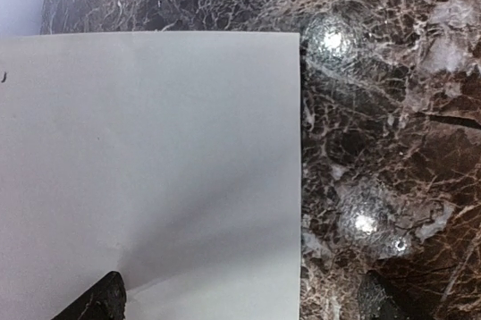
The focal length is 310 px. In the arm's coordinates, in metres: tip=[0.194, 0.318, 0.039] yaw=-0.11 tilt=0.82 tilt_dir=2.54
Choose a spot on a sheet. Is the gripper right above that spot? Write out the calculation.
Sheet: pixel (137, 155)
Going straight down, the gripper lands at: (288, 263)
Gap right in the picture ≈ -0.027 m
Gap up in the picture ≈ 0.045 m
Picture right, in the arm's axes = (cos(yaw), sin(yaw)) = (cos(-0.11), sin(-0.11)) = (0.994, -0.110)
Picture up, in the arm's axes = (-sin(yaw), cos(yaw)) = (0.110, 0.994)
Move = gap right × picture right + gap up × picture up = -0.027 × (0.994, -0.110) + 0.045 × (0.110, 0.994) = (-0.022, 0.048) m
Target = tip + move = (0.194, 0.318) + (-0.022, 0.048) = (0.172, 0.366) m
Length of the move = √((-0.022)² + 0.048²) = 0.053 m
Lined up (within 0.02 m)? 0.053 ≥ 0.02, so no
